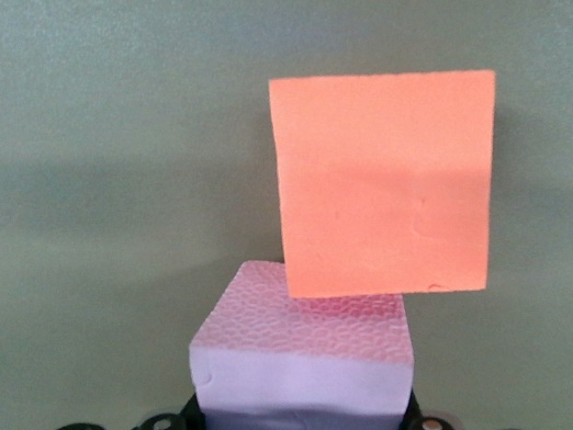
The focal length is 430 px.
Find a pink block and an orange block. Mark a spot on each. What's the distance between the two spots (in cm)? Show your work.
Pink block: pixel (302, 381), depth ≈ 10.9 cm
Orange block: pixel (384, 154), depth ≈ 11.0 cm
Offset in the image plane ≈ 6.2 cm
Depth offset = 11.0 − 10.9 = 0.1 cm
Total distance = √(offset in the image plane² + depth offset²) = √(6.2² + 0.1²) = 6.2 cm
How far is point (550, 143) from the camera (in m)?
0.168
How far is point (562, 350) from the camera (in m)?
0.197
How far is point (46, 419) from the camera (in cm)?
20.7
